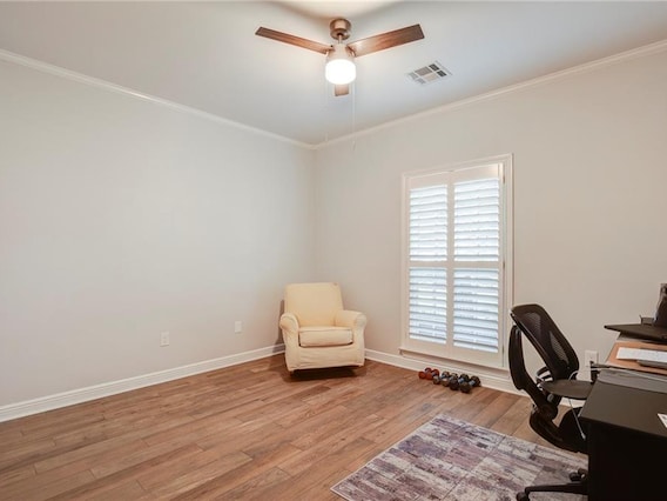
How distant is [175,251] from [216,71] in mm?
1757

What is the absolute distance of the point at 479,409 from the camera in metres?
2.88

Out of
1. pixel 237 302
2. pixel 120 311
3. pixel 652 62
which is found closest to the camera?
pixel 652 62

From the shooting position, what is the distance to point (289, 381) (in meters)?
3.61

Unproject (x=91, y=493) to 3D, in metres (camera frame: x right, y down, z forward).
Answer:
(-1.26, 1.27, 1.96)

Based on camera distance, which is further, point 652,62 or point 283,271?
point 283,271

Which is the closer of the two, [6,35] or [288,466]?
[288,466]

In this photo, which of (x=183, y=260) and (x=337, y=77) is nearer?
(x=337, y=77)

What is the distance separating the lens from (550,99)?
302 cm

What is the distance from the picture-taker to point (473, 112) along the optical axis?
11.4 feet

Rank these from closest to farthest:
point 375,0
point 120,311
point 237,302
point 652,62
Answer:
1. point 375,0
2. point 652,62
3. point 120,311
4. point 237,302

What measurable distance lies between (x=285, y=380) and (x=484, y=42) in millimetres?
3339

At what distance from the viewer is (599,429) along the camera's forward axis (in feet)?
3.44

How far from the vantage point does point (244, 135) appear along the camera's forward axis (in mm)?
4334

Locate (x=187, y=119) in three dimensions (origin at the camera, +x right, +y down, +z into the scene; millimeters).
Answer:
(-1503, -1351, 3837)

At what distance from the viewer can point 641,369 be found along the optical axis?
4.89 ft

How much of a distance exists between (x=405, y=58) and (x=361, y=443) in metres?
2.77

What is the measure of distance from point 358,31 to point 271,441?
2815 mm

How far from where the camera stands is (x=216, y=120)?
4062 mm

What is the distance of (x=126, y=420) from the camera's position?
2.81 meters

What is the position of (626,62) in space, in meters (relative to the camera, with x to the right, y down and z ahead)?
(2.19, -1.40, 2.65)

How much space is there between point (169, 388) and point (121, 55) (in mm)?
2825

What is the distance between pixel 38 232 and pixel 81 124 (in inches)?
38.2
